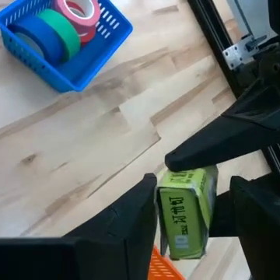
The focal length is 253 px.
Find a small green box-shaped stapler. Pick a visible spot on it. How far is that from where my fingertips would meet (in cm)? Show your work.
Where the fingertips would meet: pixel (195, 187), depth ≈ 11.0 cm
Small green box-shaped stapler: pixel (186, 211), depth ≈ 8.2 cm
Forward = object depth − fingertip depth = 8.2 − 11.0 = -2.8 cm
Right of the fingertips ≈ -0.5 cm
Down from the fingertips ≈ 0.3 cm
Distance = √(forward² + right² + down²) = √((-2.8)² + (-0.5)² + 0.3²) = 2.9 cm
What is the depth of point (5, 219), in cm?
27.8
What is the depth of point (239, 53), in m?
0.65
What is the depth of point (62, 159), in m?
0.33
